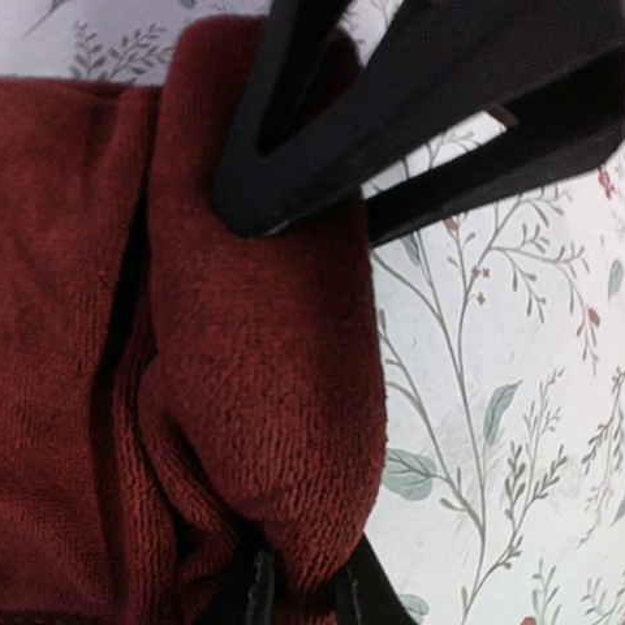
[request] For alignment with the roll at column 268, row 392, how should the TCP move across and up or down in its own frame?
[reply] left 0.6cm, up 4.3cm
